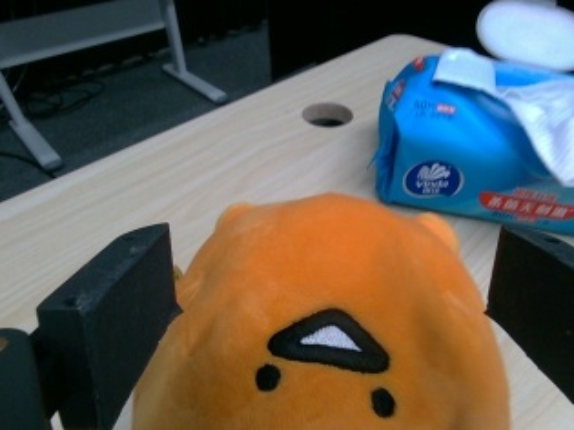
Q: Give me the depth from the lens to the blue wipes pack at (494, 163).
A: 23.7 centimeters.
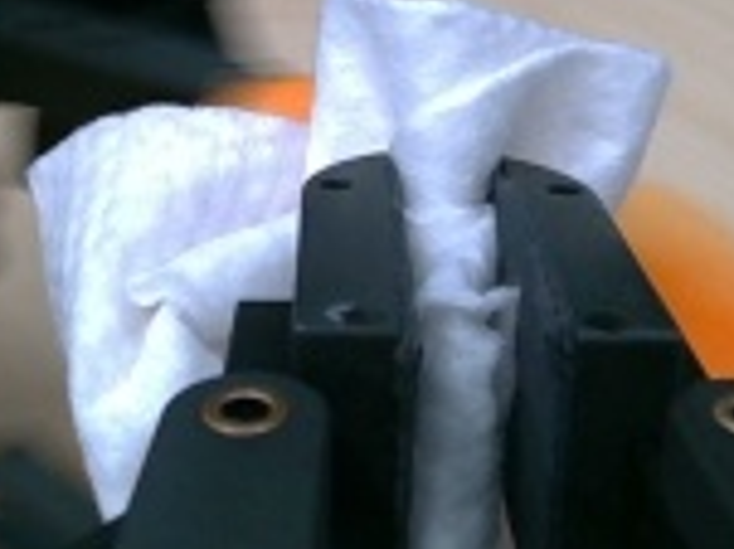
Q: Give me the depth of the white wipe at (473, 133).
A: 11.4 centimeters.
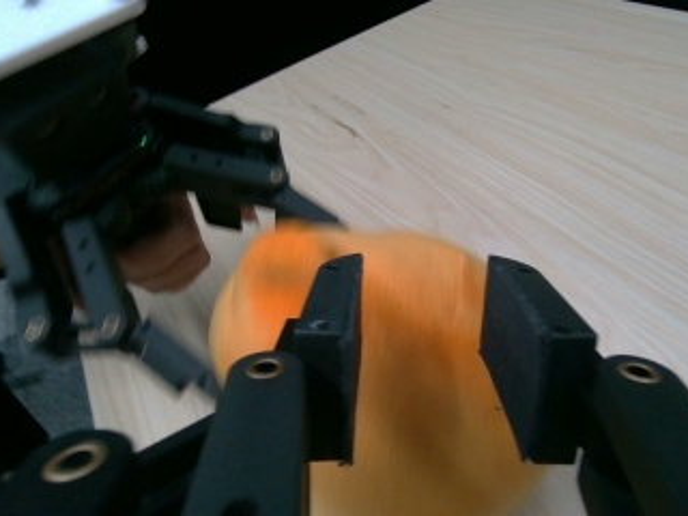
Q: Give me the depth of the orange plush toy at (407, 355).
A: 11.4 centimeters.
